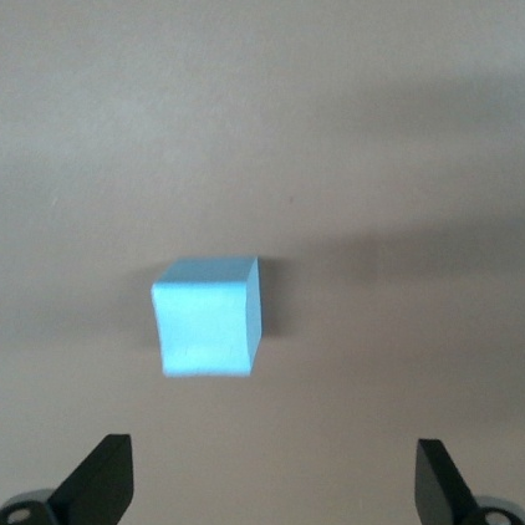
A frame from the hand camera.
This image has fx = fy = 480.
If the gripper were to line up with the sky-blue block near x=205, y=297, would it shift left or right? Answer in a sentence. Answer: With the gripper as reference, the sky-blue block near x=205, y=297 sits to the left.
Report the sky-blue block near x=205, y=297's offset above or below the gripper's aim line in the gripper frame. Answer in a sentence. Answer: In the gripper frame, the vertical correction needed to align with the sky-blue block near x=205, y=297 is 4.2cm up.
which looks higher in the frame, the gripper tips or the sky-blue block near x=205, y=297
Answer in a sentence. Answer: The sky-blue block near x=205, y=297 is higher in the frame.
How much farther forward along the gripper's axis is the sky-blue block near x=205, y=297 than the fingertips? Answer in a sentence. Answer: Only counting the approach direction, the sky-blue block near x=205, y=297 is forward of the fingertip plane by 13.2cm.
